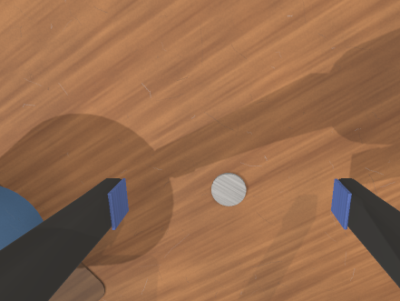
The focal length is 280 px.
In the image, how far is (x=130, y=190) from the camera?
159mm

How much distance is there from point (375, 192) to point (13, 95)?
192mm

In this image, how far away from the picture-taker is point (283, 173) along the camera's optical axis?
142 millimetres

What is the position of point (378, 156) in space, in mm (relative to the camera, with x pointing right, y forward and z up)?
(91, 132, -3)

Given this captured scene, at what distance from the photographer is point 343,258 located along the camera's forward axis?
15.1cm

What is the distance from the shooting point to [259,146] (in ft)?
0.460

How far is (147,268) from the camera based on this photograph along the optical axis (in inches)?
6.81

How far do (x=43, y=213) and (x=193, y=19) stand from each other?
13.5 cm

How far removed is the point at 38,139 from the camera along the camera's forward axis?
0.159 m

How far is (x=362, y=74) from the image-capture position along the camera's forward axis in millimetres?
122

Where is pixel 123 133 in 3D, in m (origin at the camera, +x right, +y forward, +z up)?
(-0.038, 0.150, 0.009)

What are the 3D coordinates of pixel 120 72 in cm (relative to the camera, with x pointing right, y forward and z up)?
(-3.8, 14.1, 3.8)

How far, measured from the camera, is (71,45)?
14.1cm

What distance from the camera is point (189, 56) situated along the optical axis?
133 millimetres
